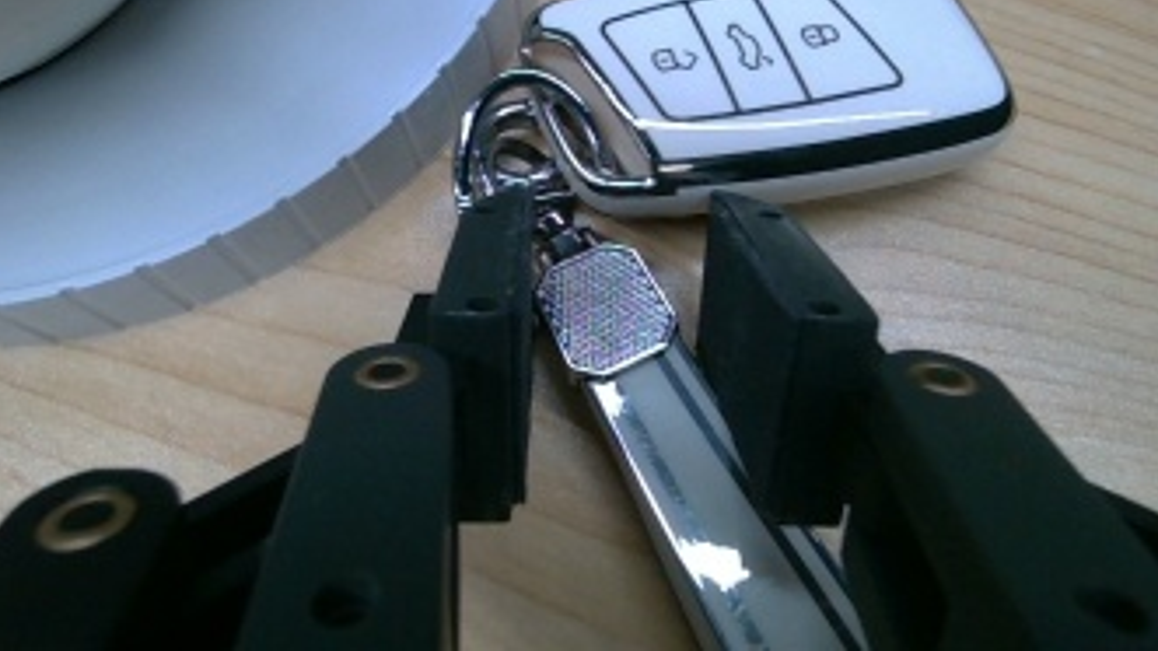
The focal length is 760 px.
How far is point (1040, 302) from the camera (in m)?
0.11
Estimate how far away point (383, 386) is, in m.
0.07
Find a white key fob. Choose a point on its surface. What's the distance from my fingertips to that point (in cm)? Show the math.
Where the fingertips would meet: pixel (618, 289), depth: about 11.2 cm
White key fob: pixel (785, 75), depth: about 10.6 cm
Ahead = object depth - fingertip depth = 10.6 - 11.2 = -0.6 cm
Right of the fingertips: about 2.3 cm
Down from the fingertips: about -3.0 cm
Distance = sqrt(ahead^2 + right^2 + down^2) = sqrt((-0.6)^2 + 2.3^2 + (-3.0)^2) = 3.8 cm
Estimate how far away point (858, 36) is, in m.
0.11
